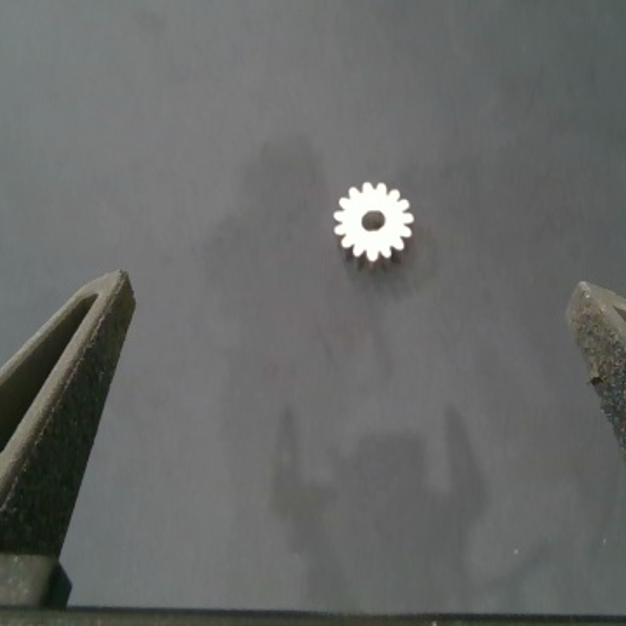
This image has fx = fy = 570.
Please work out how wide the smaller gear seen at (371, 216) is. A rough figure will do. I'd say 47mm.
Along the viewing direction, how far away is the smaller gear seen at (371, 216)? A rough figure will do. I'd say 374mm.
